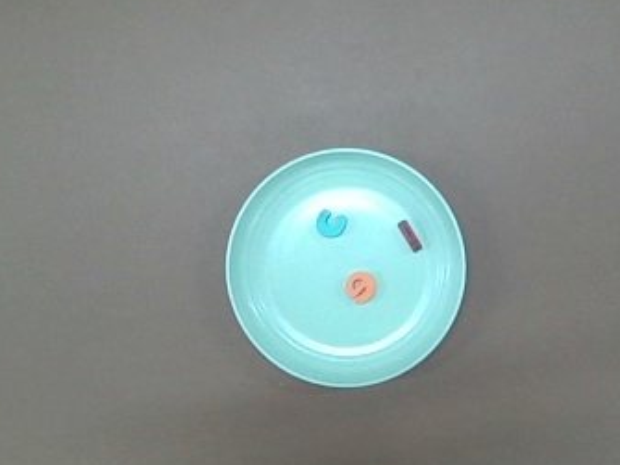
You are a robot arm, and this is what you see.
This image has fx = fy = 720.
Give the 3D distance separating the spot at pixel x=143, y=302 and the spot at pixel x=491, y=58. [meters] approx. 0.363 m
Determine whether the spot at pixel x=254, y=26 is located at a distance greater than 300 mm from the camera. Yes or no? yes
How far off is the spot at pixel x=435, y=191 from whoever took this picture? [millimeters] approx. 578 mm
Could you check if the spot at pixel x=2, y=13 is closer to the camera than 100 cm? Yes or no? yes
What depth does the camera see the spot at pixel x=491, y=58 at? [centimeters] approx. 60.3 cm
